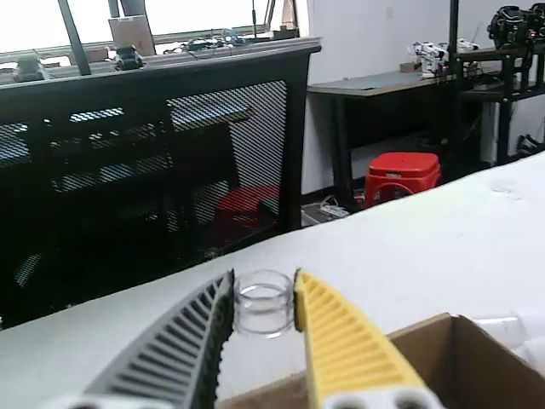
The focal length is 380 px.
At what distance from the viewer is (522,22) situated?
1.442 meters

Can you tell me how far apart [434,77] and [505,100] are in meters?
0.437

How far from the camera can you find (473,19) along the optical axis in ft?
7.378

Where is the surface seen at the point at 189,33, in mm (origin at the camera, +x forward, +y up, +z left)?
(2116, 945, 457)

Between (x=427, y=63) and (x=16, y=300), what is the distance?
207.5 centimetres

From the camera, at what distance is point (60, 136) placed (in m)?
0.374

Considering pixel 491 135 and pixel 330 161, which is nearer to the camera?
pixel 491 135

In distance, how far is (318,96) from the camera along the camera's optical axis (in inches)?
89.01

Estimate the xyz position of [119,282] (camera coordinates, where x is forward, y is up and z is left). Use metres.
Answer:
(0.500, -0.099, 0.199)

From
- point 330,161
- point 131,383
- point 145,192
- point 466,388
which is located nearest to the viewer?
point 131,383

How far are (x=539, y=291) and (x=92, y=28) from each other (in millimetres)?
2162

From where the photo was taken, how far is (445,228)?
16.00 inches

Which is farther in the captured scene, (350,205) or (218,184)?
(350,205)

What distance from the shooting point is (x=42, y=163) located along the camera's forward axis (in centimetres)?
39.0

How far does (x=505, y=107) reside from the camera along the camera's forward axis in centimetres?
163.3

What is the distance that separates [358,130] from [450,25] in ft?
2.224

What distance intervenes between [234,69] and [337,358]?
35.9cm

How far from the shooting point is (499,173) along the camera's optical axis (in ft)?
1.733

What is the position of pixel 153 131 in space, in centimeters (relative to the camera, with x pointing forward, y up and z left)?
(41.1, 7.9, 12.7)

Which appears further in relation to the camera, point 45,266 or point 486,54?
point 486,54

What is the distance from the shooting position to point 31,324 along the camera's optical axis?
347 mm

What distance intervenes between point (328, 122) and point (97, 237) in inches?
80.05

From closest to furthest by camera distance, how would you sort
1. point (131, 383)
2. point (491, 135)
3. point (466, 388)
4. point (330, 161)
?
point (131, 383) < point (466, 388) < point (491, 135) < point (330, 161)
